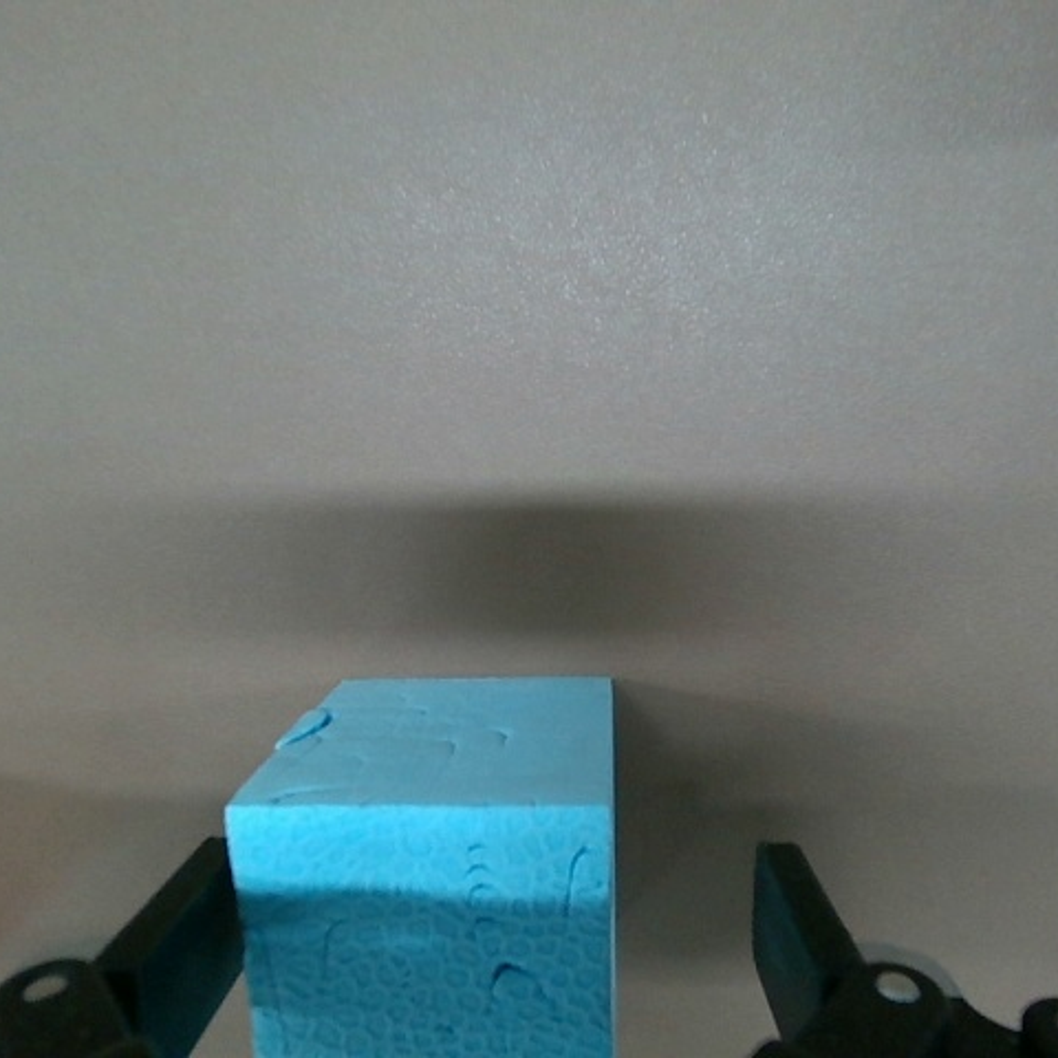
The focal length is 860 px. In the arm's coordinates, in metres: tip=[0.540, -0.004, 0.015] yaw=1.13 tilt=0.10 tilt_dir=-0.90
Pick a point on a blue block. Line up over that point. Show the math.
Blue block: at (424, 832)
Where the gripper would land: (506, 861)
Gap right in the picture ≈ -0.008 m
Gap up in the picture ≈ 0.026 m
Picture right, in the arm's axes = (cos(yaw), sin(yaw)) = (cos(1.13), sin(1.13)) = (0.427, 0.904)
Picture up, in the arm's axes = (-sin(yaw), cos(yaw)) = (-0.904, 0.427)
Move = gap right × picture right + gap up × picture up = -0.008 × (0.427, 0.904) + 0.026 × (-0.904, 0.427) = (-0.027, 0.004) m
Goal = tip + move = (0.540, -0.004) + (-0.027, 0.004) = (0.513, 0.000) m
Distance to move = √((-0.027)² + 0.004²) = 0.027 m
Lined up before the move (within 0.02 m)? 0.027 ≥ 0.02, so no
